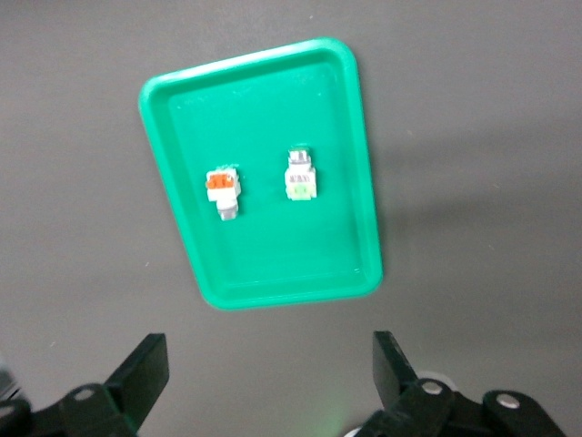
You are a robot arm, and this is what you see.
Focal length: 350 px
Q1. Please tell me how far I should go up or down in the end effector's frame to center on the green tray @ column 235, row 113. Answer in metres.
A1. 0.175 metres up.

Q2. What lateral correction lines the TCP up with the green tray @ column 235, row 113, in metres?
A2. 0.064 metres to the left.

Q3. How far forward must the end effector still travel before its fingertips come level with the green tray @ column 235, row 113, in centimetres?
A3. Around 29.7 centimetres.

